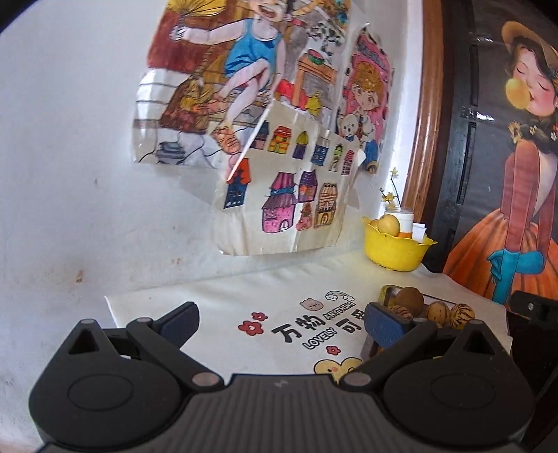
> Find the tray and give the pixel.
(x=385, y=291)
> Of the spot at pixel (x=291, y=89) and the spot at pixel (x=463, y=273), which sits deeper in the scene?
spot at pixel (x=463, y=273)
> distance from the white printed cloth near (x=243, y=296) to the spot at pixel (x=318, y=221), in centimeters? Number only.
25.8
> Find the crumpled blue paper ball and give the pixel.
not in view
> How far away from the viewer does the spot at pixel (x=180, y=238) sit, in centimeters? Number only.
36.0
